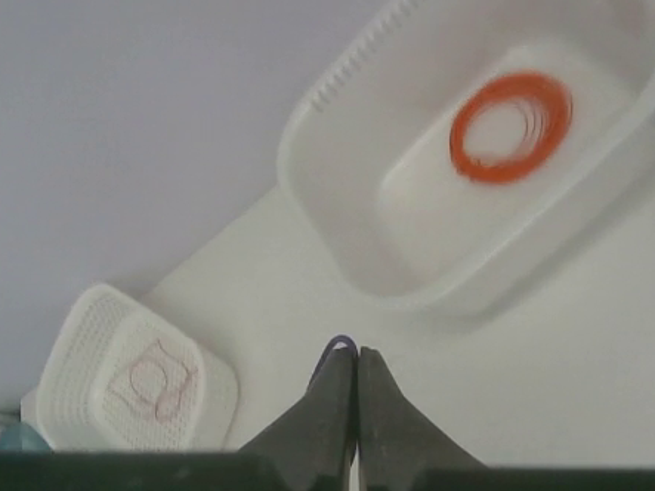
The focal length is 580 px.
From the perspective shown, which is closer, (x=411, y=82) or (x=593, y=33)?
(x=593, y=33)

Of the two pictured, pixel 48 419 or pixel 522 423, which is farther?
pixel 48 419

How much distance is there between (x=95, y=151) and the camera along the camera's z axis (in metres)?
0.735

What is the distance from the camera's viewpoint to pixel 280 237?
2.706ft

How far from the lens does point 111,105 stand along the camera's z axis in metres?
0.693

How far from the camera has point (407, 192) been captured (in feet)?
2.329

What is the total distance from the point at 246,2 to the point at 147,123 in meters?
0.193

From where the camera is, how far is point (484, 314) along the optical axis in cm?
60.0

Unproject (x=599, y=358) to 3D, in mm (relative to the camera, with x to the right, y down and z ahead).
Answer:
(254, 104, 516)

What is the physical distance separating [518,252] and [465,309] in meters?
0.085

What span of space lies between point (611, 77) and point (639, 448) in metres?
0.382

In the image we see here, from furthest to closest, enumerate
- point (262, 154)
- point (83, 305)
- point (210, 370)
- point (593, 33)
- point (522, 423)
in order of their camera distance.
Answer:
point (83, 305) → point (262, 154) → point (210, 370) → point (593, 33) → point (522, 423)

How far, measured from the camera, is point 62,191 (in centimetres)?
76.8

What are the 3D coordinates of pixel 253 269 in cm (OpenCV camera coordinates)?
(-10.5, 3.4, 83.2)

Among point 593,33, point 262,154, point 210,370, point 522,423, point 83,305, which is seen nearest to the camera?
point 522,423

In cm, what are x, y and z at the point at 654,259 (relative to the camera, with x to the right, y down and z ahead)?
(30.6, 1.2, 51.9)

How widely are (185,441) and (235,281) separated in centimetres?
25.2

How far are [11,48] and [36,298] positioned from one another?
433 mm

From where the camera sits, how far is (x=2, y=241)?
0.801 m

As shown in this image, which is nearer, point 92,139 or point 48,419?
point 92,139

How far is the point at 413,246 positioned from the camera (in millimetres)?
677

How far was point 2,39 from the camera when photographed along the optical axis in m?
0.600

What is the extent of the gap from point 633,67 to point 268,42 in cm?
39.8
